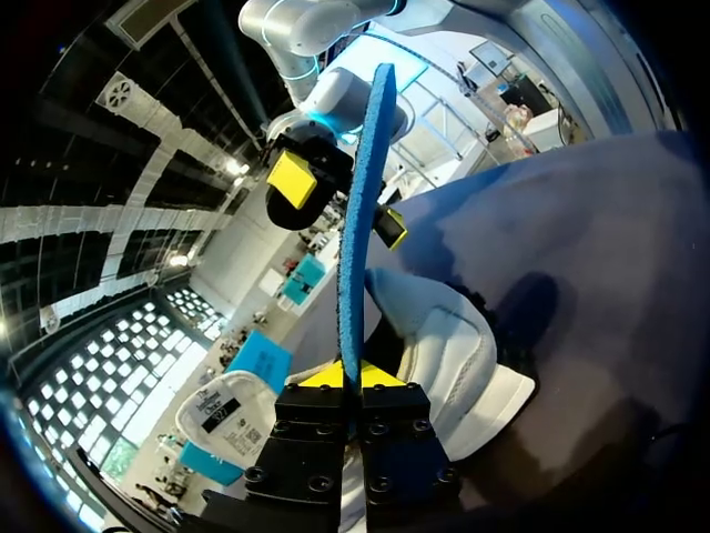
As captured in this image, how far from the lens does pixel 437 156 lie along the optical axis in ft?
11.054

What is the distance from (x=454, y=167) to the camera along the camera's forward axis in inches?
102.89

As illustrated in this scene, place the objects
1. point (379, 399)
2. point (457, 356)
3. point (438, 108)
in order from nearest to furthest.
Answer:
point (379, 399) → point (457, 356) → point (438, 108)

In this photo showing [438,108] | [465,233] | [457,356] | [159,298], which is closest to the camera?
[457,356]

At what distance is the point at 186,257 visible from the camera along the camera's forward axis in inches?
263.62

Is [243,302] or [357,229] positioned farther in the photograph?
[243,302]

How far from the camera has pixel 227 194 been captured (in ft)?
21.484

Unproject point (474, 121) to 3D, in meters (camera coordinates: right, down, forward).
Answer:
(1.738, -2.161, 2.535)

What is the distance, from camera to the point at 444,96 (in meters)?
2.364

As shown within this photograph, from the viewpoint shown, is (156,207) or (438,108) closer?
(438,108)

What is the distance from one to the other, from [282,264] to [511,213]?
22.552 feet

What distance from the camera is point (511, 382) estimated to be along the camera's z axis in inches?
4.10

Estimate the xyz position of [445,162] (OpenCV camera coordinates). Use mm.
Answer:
(1399, -1661, 3101)

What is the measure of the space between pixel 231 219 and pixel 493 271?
786.7 cm

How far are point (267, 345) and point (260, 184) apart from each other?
281.81 inches

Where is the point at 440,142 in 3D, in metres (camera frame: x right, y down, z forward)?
(1.338, -1.974, 3.018)

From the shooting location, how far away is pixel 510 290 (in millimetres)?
176

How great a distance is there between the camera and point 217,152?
16.745 feet

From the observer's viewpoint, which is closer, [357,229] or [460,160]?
[357,229]

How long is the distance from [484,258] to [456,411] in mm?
189

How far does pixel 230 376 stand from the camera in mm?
134

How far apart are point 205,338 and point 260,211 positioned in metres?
4.599

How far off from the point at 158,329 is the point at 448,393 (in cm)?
845.8
